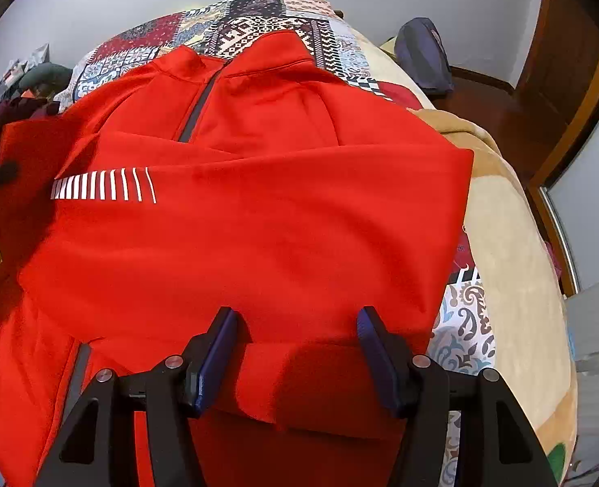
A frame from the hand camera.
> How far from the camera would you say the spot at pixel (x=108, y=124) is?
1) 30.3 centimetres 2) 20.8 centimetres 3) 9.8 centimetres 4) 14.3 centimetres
2)
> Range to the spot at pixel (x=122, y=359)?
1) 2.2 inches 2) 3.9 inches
2)
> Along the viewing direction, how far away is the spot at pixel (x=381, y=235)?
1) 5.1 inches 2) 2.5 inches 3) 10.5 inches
1)
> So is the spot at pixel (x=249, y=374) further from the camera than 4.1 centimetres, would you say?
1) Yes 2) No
1)
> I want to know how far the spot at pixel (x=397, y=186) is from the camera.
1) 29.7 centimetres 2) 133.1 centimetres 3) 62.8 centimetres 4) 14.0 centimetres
4)
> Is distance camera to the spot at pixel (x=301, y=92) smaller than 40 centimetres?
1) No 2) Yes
2)
